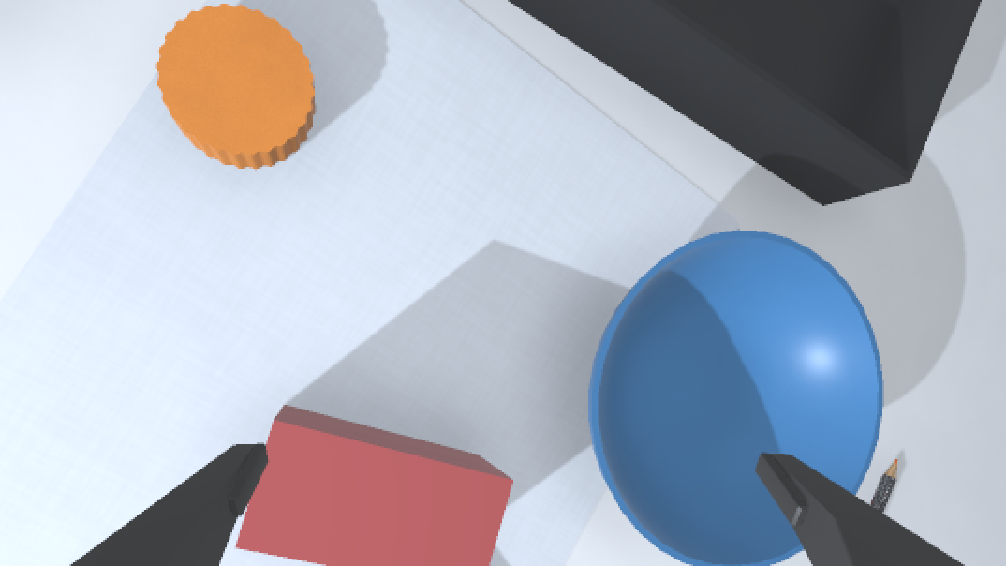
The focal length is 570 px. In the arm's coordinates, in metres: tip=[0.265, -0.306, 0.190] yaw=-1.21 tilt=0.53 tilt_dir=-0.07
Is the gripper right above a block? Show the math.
Block: pixel (375, 503)
Going straight down, the gripper lands at: (406, 393)
Gap right in the image ≈ -0.018 m
Gap up in the image ≈ -0.035 m
Image right, in the arm's axes = (cos(yaw), sin(yaw)) = (cos(-1.21), sin(-1.21)) = (0.353, -0.936)
Image up, in the arm's axes = (-sin(yaw), cos(yaw)) = (0.936, 0.353)
Move = gap right × image right + gap up × image up = -0.018 × (0.353, -0.936) + (-0.035) × (0.936, 0.353) = (-0.039, 0.004) m
Goal = tip + move = (0.265, -0.306) + (-0.039, 0.004) = (0.226, -0.302) m
Length of the move = √((-0.039)² + 0.004²) = 0.039 m
Lined up (within 0.02 m)? 0.039 ≥ 0.02, so no
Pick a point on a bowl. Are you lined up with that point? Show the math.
Bowl: pixel (731, 394)
Going straight down, the gripper lands at: (406, 393)
Gap right in the image ≈ 0.171 m
Gap up in the image ≈ -0.001 m
Image right, in the arm's axes = (cos(yaw), sin(yaw)) = (cos(-1.21), sin(-1.21)) = (0.353, -0.936)
Image up, in the arm's axes = (-sin(yaw), cos(yaw)) = (0.936, 0.353)
Move = gap right × image right + gap up × image up = 0.171 × (0.353, -0.936) + (-0.001) × (0.936, 0.353) = (0.059, -0.160) m
Goal = tip + move = (0.265, -0.306) + (0.059, -0.160) = (0.324, -0.466) m
Length of the move = √(0.059² + (-0.160)²) = 0.171 m
Lined up (within 0.02 m)? 0.171 ≥ 0.02, so no
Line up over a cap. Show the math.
Cap: pixel (236, 85)
Going straight down, the gripper lands at: (406, 393)
Gap right in the image ≈ -0.070 m
Gap up in the image ≈ 0.121 m
Image right, in the arm's axes = (cos(yaw), sin(yaw)) = (cos(-1.21), sin(-1.21)) = (0.353, -0.936)
Image up, in the arm's axes = (-sin(yaw), cos(yaw)) = (0.936, 0.353)
Move = gap right × image right + gap up × image up = -0.070 × (0.353, -0.936) + 0.121 × (0.936, 0.353) = (0.089, 0.108) m
Goal = tip + move = (0.265, -0.306) + (0.089, 0.108) = (0.354, -0.198) m
Length of the move = √(0.089² + 0.108²) = 0.140 m
Lined up already (within 0.02 m)? 0.140 ≥ 0.02, so no
